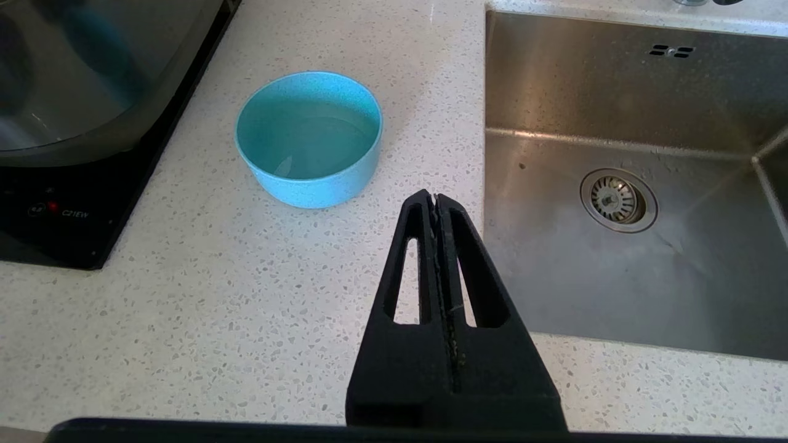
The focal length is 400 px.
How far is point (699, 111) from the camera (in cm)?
47.4
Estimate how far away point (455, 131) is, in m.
0.35
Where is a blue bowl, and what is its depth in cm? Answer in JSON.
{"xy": [308, 139], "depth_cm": 33.9}
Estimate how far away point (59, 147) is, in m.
0.29
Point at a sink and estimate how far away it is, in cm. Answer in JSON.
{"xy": [622, 185], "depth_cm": 49.7}
